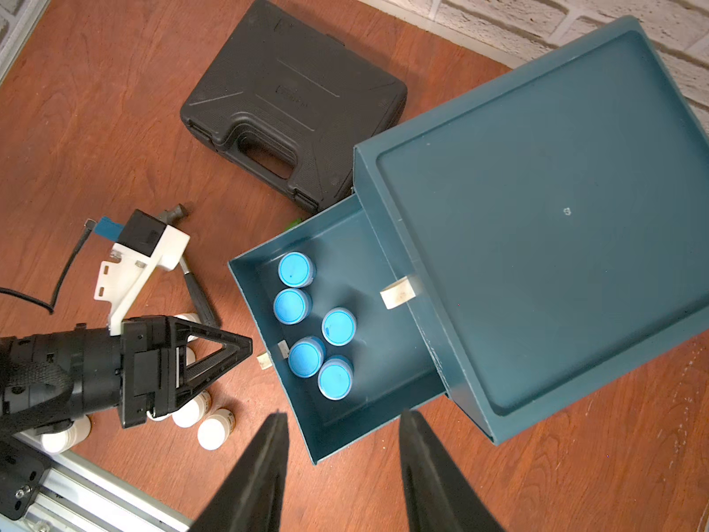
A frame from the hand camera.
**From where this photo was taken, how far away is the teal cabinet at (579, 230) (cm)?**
It's 18.8 centimetres away.

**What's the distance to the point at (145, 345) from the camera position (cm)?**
23.0 centimetres, roughly.

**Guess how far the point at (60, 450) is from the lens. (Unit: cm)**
Around 34.7 centimetres.

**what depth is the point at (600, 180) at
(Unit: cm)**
Its depth is about 19.1 centimetres.

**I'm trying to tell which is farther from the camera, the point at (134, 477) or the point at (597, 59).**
The farther one is the point at (134, 477).

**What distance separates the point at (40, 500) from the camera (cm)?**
Roughly 36.8 centimetres from the viewpoint.

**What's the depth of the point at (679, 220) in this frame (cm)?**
I'd estimate 18.9 centimetres.

